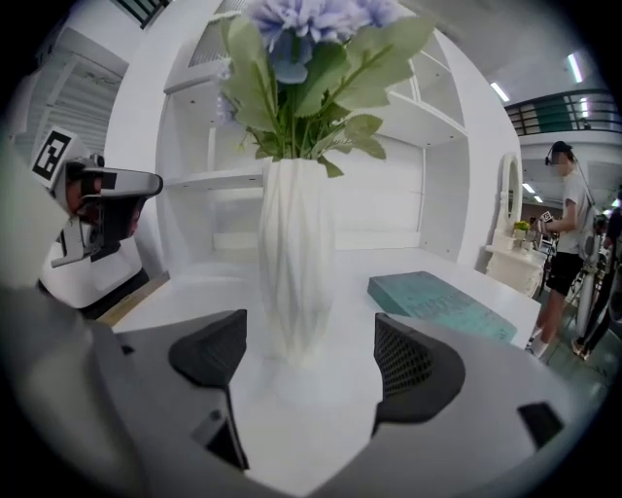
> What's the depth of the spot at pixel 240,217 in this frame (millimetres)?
558 mm
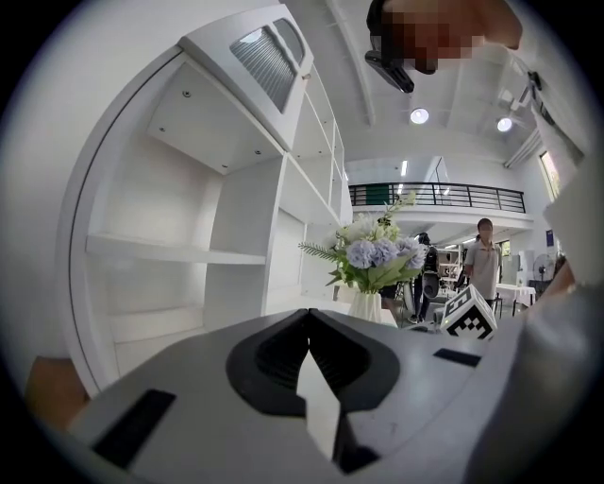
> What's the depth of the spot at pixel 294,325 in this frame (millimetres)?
86 mm
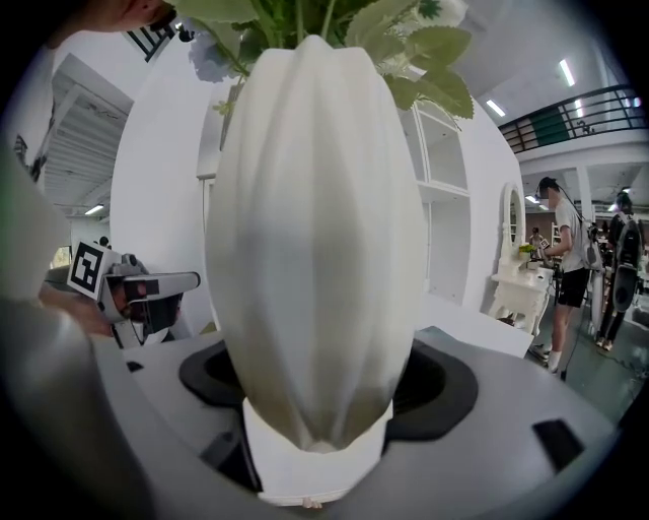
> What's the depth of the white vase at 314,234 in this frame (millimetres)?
75 mm
